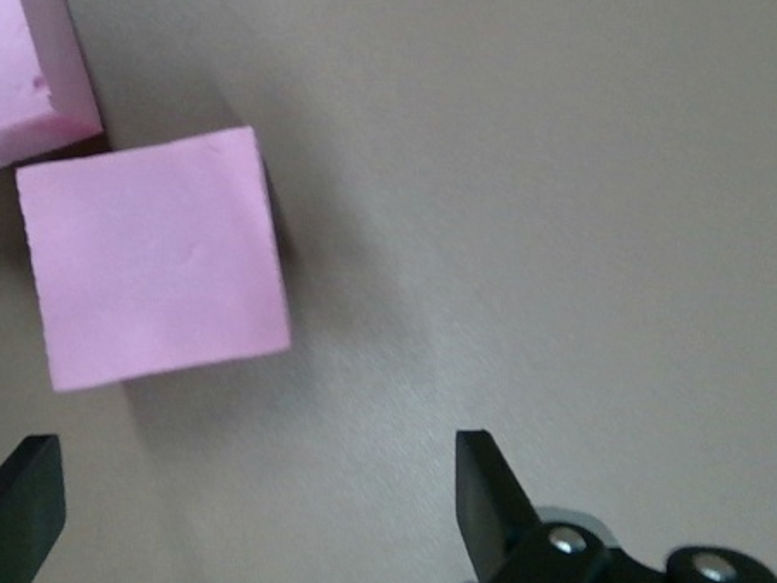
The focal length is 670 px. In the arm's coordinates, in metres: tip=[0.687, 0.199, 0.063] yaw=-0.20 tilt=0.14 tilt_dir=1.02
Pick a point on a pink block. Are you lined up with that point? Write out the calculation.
Pink block: pixel (156, 268)
Spot straight below the gripper: (261, 372)
Gap right in the image ≈ -0.026 m
Gap up in the image ≈ 0.042 m
Image right, in the arm's axes = (cos(yaw), sin(yaw)) = (cos(-0.20), sin(-0.20)) = (0.980, -0.199)
Image up, in the arm's axes = (-sin(yaw), cos(yaw)) = (0.199, 0.980)
Move = gap right × image right + gap up × image up = -0.026 × (0.980, -0.199) + 0.042 × (0.199, 0.980) = (-0.017, 0.046) m
New position = tip + move = (0.687, 0.199) + (-0.017, 0.046) = (0.670, 0.245) m
Length of the move = √((-0.017)² + 0.046²) = 0.049 m
Lined up (within 0.02 m)? 0.049 ≥ 0.02, so no
